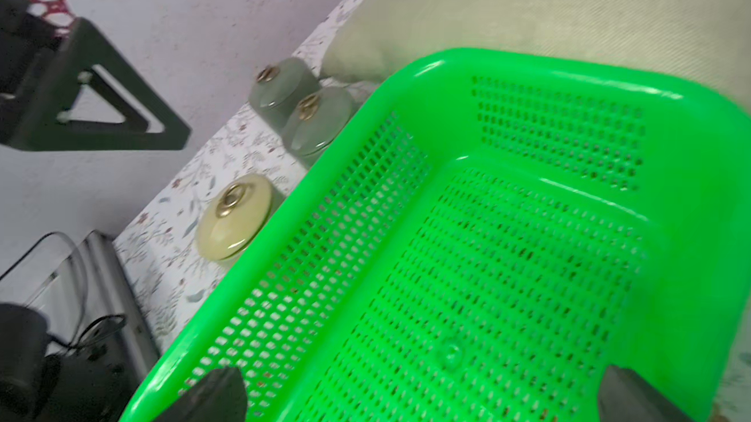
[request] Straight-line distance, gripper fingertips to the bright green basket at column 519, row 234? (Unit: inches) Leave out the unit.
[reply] 9.1
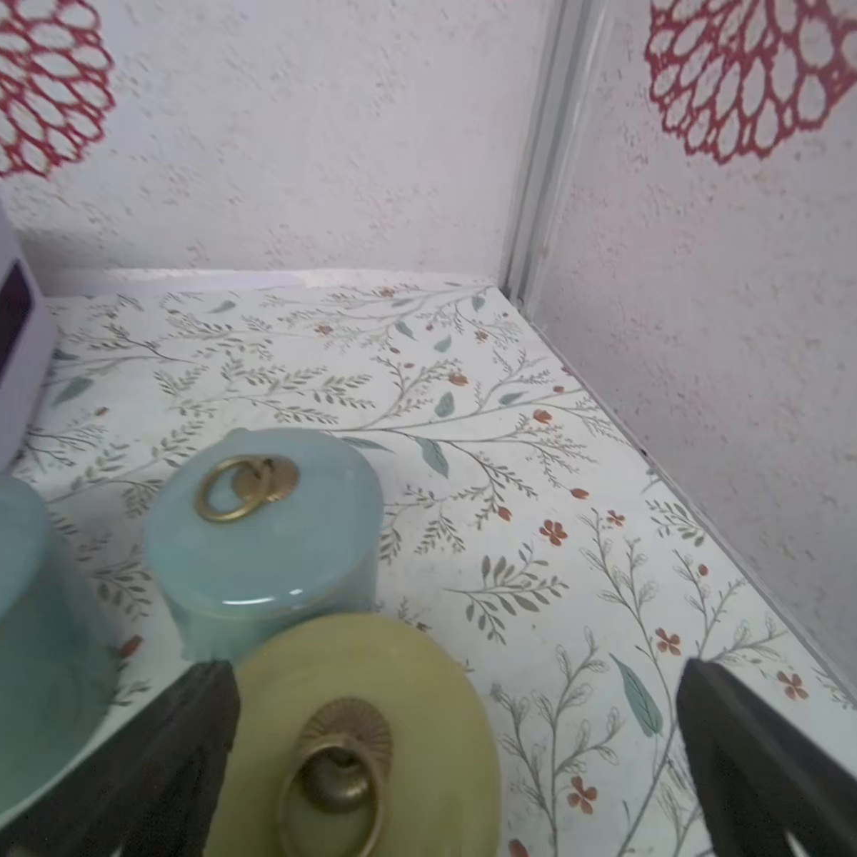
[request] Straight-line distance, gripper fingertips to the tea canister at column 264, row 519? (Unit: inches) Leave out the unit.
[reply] 3.6
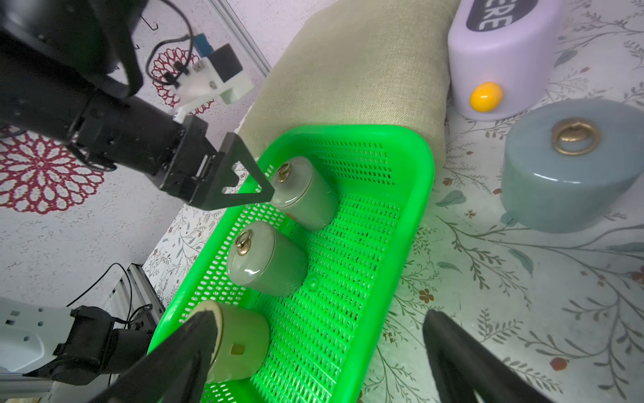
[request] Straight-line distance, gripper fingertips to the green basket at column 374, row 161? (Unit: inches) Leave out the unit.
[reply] 9.4
